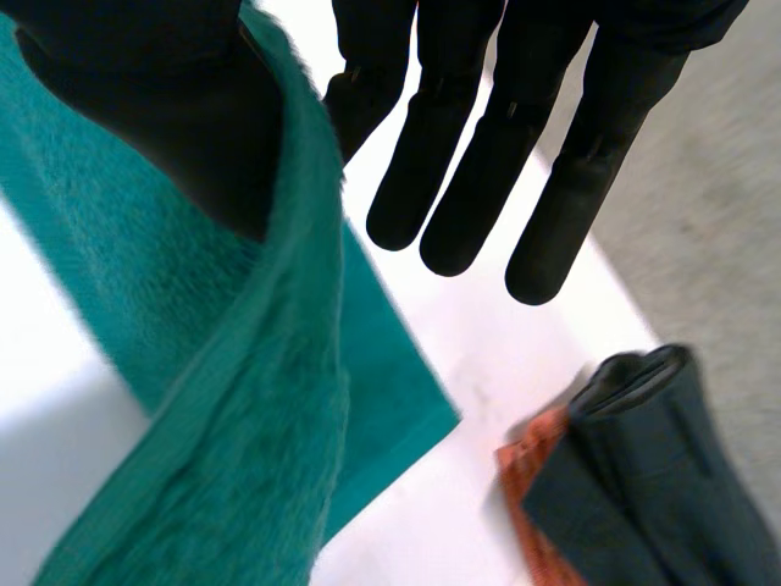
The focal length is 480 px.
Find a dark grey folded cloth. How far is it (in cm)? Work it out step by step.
Pixel: (647, 477)
Edges: (548, 535), (726, 458)
Apparent size = √((726 - 548)² + (535 - 458)²) = 194 px
True size ≈ 11.6 cm
Depth = focal length · true size / apparent size = 480 · 11.6 / 194 = 28.7 cm
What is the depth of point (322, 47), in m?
0.462
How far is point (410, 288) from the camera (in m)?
0.392
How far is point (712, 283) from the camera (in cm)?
60.4
